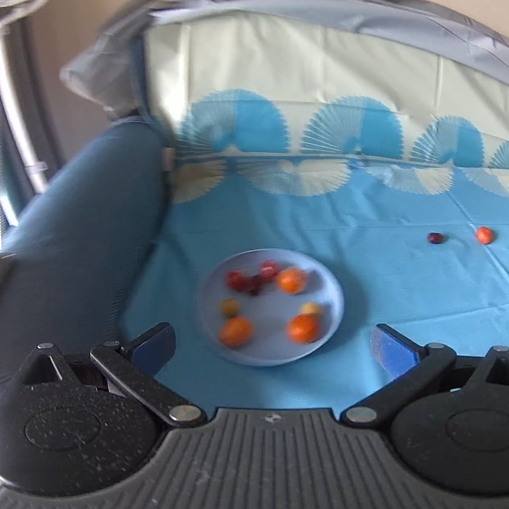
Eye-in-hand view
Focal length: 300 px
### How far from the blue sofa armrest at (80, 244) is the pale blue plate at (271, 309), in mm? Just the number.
275

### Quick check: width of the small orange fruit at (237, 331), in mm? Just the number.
44

